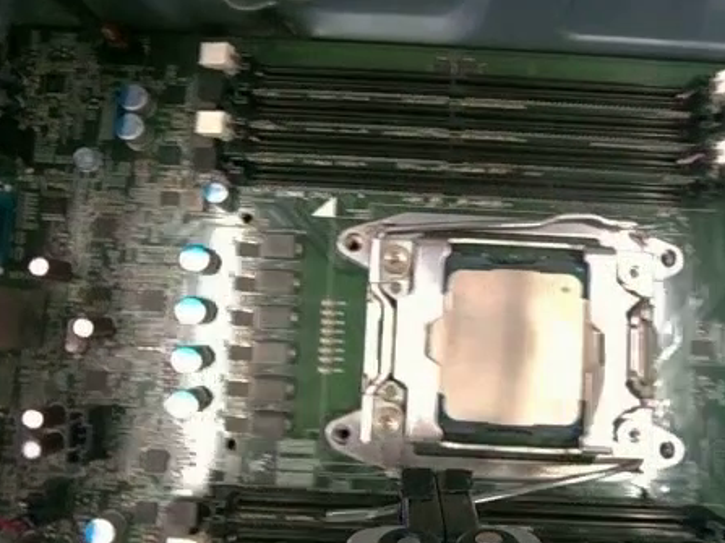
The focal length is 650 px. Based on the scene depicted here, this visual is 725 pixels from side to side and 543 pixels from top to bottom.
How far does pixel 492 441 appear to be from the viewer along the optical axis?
7.25 inches

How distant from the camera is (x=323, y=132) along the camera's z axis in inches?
7.55

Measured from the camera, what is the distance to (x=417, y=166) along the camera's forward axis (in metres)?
0.192

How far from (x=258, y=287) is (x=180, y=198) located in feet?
0.119

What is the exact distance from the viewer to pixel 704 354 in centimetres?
18.6

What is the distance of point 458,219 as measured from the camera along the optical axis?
0.190m

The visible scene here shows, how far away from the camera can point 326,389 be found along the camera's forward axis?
189 mm

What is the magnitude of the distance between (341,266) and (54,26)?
0.117 metres

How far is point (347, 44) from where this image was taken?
7.73 inches

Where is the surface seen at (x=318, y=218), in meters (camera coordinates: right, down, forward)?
(-0.013, -0.016, 0.193)

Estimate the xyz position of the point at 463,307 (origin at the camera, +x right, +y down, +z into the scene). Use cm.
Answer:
(2.9, 1.0, 18.2)

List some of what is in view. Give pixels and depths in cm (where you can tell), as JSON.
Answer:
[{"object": "thin silvery locking lever wire", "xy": [552, 483]}, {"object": "cpu cover", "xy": [394, 324], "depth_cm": 18.5}]

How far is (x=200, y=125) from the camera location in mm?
177

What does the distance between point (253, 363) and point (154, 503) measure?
0.159 ft

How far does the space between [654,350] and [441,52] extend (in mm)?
109
